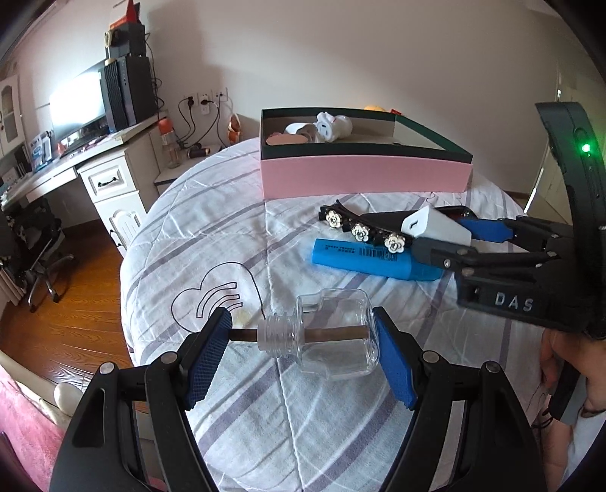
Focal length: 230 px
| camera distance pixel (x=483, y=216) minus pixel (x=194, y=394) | 0.161 m |
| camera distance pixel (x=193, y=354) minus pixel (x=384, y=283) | -0.084 m |
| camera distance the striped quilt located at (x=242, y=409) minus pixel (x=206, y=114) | -0.995 m |
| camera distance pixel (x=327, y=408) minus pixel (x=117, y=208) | -0.732 m |
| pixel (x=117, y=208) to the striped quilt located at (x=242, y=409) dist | 1.115 m |
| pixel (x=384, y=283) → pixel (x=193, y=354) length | 0.131 m |
